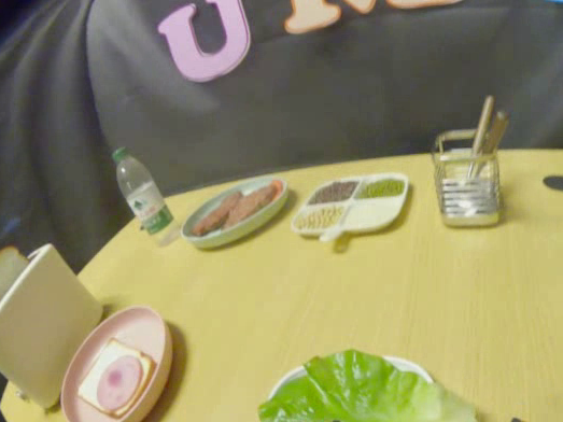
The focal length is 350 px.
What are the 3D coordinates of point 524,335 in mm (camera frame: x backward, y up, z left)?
(-222, -115, -197)

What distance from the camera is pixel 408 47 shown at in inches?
24.96

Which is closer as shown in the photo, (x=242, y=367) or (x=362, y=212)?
(x=242, y=367)

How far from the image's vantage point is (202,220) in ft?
2.27

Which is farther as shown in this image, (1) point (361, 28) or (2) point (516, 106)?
(1) point (361, 28)

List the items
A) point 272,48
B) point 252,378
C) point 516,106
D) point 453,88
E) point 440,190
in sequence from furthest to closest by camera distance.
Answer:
point 272,48, point 453,88, point 516,106, point 440,190, point 252,378

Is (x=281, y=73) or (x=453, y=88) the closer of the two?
(x=453, y=88)

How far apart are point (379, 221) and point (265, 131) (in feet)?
1.80

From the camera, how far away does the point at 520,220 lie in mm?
371

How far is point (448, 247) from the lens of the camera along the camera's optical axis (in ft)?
1.22

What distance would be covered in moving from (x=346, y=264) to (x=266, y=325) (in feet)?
0.41

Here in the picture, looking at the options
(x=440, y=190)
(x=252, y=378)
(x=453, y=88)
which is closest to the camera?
(x=252, y=378)

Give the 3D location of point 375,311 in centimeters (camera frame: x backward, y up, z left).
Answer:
(-32.4, -11.3, -9.0)

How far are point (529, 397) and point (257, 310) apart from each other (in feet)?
1.00

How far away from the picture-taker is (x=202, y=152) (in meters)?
1.02

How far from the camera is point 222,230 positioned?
1.900ft

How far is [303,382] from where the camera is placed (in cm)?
26.3

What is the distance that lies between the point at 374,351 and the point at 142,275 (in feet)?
1.65

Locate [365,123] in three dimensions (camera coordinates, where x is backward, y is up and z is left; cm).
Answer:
(-76.6, 22.9, -17.0)

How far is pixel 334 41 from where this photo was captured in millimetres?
703

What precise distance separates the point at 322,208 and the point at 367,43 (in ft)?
1.44

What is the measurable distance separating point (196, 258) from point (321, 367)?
0.38 metres

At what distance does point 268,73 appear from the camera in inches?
32.24
